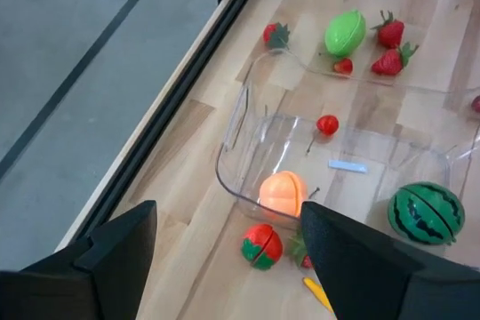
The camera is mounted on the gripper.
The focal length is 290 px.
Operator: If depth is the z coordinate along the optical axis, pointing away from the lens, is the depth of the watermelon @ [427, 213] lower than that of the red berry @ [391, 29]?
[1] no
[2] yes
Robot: [2]
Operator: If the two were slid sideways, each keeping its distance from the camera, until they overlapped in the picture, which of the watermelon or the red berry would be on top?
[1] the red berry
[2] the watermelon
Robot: [2]
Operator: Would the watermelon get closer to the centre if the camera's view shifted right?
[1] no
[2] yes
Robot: [2]
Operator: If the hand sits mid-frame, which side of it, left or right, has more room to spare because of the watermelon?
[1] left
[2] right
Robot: [1]
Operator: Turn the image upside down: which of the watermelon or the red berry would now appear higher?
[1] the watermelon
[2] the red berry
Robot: [1]
